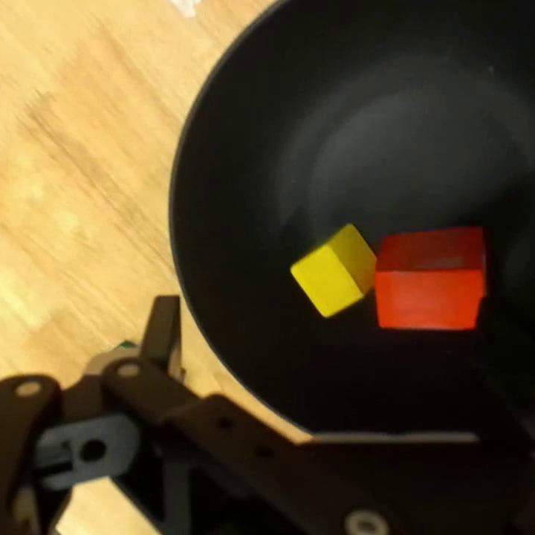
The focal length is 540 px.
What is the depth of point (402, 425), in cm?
21.9
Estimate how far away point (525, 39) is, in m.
0.185
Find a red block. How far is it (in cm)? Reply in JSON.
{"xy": [428, 297], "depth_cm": 20.8}
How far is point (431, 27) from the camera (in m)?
0.197
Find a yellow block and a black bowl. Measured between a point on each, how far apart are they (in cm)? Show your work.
Yellow block: pixel (328, 277), depth ~ 23.1 cm
Black bowl: pixel (410, 141), depth ~ 22.5 cm
Gap across the image ~ 6.5 cm
Depth gap = 23.1 - 22.5 = 0.6 cm
Distance = sqrt(gap across the image**2 + depth gap**2) = sqrt(6.5**2 + 0.6**2) = 6.5 cm
